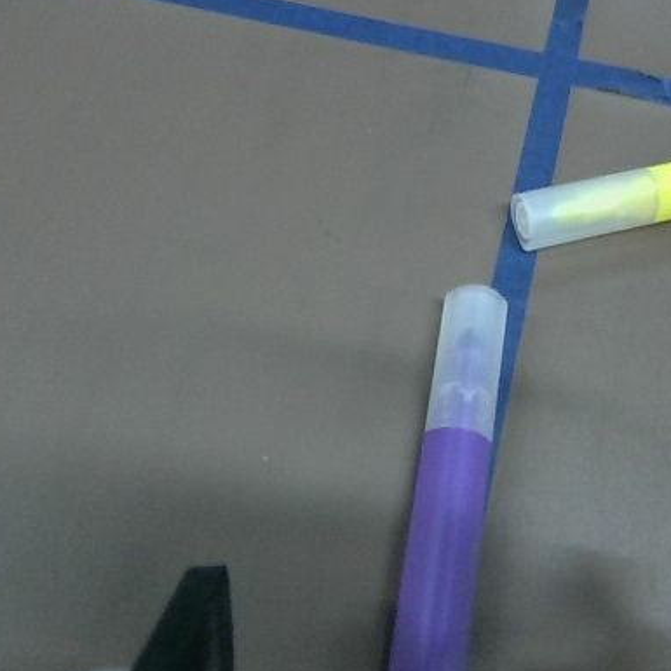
How far are the fingers' ends from the purple pen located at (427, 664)? Spell it out.
Two centimetres

